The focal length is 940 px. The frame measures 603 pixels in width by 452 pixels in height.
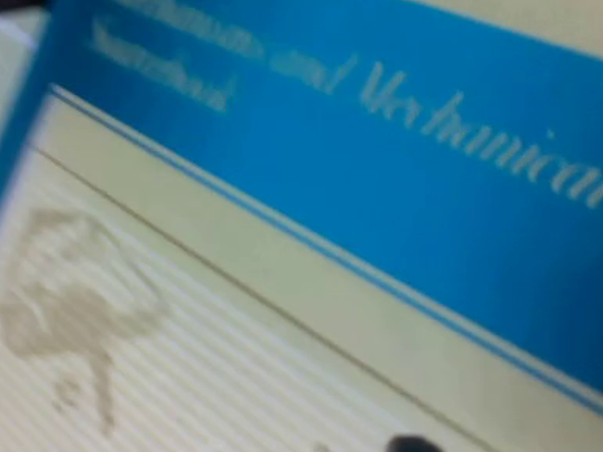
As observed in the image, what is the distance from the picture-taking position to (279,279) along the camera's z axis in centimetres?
18.2

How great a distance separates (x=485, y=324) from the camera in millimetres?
157

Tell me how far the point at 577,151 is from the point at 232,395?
82 millimetres

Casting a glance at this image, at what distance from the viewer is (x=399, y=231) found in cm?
16.8

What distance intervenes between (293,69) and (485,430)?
77mm

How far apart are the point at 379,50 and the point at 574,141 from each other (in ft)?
0.135

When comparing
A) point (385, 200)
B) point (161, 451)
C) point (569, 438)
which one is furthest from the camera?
point (161, 451)

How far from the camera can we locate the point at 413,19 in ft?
0.561

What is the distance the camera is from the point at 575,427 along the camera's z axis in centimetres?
14.7

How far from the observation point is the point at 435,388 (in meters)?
0.161

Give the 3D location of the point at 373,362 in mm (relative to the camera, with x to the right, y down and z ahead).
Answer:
(13, 24, 169)

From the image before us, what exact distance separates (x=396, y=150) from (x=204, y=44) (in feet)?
0.177

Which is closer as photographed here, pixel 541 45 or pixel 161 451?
pixel 541 45

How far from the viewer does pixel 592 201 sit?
0.489 feet

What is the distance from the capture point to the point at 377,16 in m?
0.175

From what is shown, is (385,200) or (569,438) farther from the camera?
(385,200)

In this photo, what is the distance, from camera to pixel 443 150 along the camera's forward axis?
16.4 cm

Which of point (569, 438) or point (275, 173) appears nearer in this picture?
point (569, 438)

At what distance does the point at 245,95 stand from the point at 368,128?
0.031m

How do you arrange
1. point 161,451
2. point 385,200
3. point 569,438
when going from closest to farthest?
1. point 569,438
2. point 385,200
3. point 161,451

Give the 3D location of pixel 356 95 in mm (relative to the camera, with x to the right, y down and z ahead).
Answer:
(10, -24, 176)

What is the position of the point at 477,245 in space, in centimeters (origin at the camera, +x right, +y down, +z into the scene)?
(2.9, 0.3, 15.9)
